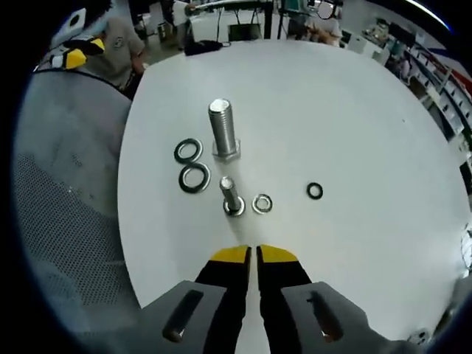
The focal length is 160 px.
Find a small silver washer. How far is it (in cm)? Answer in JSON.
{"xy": [262, 203], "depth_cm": 14.9}
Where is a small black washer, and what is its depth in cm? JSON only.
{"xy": [315, 191], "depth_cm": 15.3}
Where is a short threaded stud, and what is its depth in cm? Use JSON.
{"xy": [232, 198], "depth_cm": 10.7}
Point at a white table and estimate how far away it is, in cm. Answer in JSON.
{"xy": [354, 110], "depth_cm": 21.5}
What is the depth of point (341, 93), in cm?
23.8
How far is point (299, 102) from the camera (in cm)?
21.6
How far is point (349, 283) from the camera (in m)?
0.107
